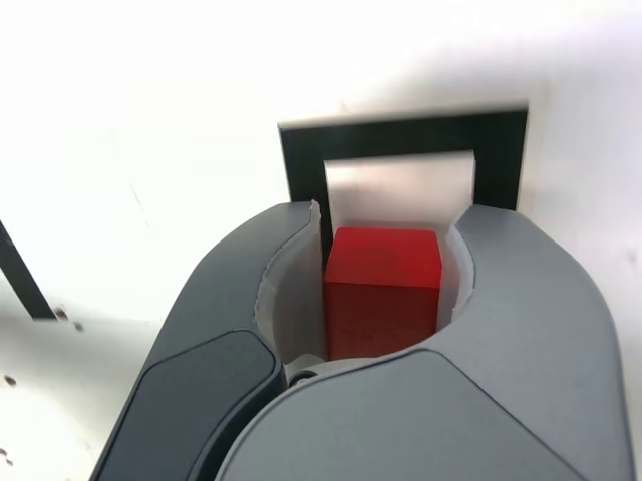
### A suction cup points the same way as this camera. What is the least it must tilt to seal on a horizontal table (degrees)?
31

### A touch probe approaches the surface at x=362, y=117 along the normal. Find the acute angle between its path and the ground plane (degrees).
90

